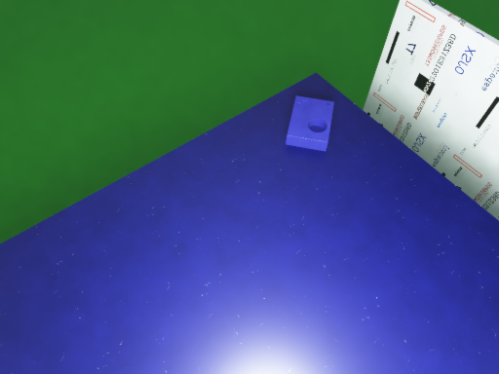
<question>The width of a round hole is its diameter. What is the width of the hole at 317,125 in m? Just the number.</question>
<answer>0.05</answer>
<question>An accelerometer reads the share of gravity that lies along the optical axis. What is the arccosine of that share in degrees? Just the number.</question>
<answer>33</answer>
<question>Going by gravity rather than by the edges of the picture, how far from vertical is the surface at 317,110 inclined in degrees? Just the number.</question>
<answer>89</answer>
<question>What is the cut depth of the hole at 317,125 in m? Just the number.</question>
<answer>0.03</answer>
